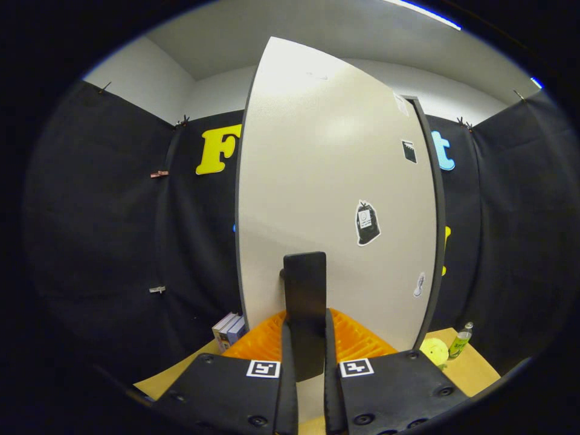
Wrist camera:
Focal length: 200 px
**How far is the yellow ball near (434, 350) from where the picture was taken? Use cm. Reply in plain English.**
37.6 centimeters or so.

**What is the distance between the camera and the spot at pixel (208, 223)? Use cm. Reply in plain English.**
Depth: 89.0 centimeters.

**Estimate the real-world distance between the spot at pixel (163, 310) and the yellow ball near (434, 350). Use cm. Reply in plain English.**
About 123.6 centimeters apart.

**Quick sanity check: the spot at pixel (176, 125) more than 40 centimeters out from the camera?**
Yes

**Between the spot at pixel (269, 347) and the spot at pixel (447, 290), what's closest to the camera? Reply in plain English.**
The spot at pixel (269, 347), I think.

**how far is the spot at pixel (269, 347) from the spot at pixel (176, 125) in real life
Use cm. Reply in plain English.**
About 138.5 centimeters, straight-line.

